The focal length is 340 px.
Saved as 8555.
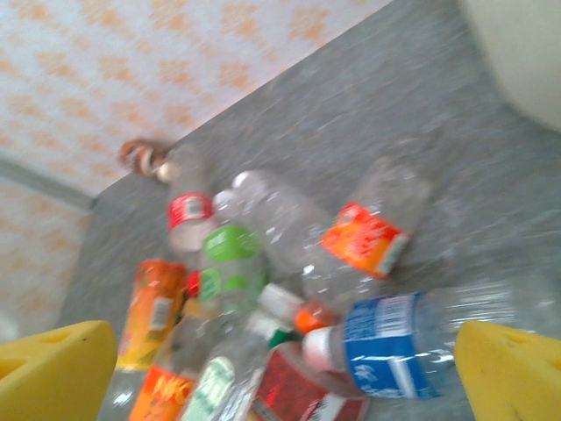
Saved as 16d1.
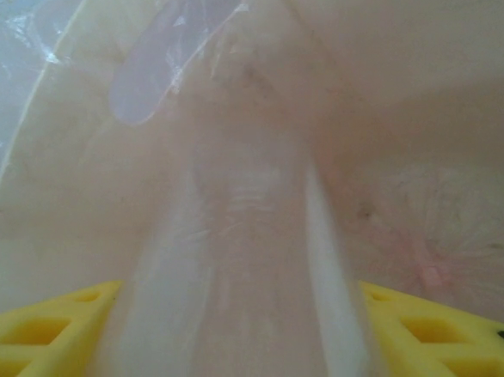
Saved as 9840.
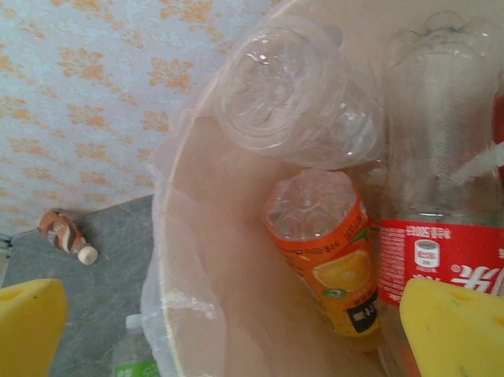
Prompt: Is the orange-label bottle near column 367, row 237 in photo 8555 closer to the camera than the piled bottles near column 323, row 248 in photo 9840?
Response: No

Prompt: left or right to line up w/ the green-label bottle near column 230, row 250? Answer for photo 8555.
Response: Left

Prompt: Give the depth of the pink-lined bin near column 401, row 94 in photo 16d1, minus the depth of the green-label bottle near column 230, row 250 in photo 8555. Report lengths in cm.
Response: -11.6 centimetres

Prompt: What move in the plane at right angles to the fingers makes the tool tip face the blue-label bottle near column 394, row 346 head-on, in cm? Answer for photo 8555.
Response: Right: 6.4 centimetres, then down: 8.7 centimetres

